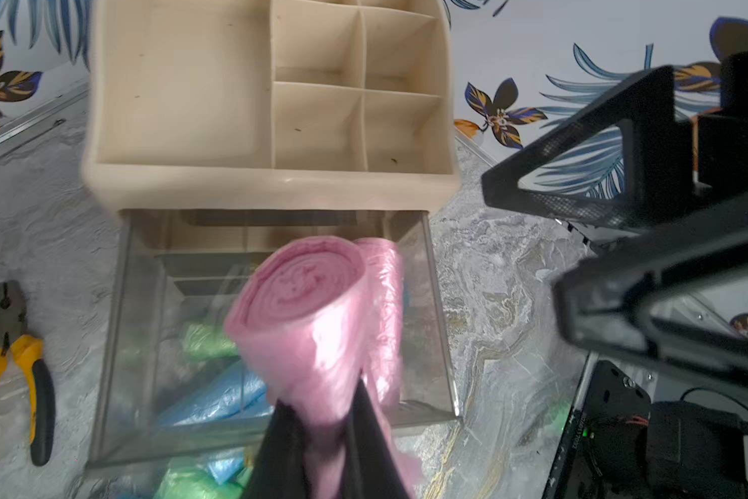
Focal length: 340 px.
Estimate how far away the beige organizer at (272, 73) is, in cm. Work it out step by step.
Real span ≈ 20.2 cm
Edge pixels: (92, 66), (450, 66)
Span in pixels = 450 - 92 = 358 px
Distance from the camera = focal length · real span / span in pixels = 340 · 20.2 / 358 = 19.2 cm
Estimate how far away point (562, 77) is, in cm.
47.4
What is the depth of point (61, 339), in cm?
33.9
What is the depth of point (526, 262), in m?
0.493
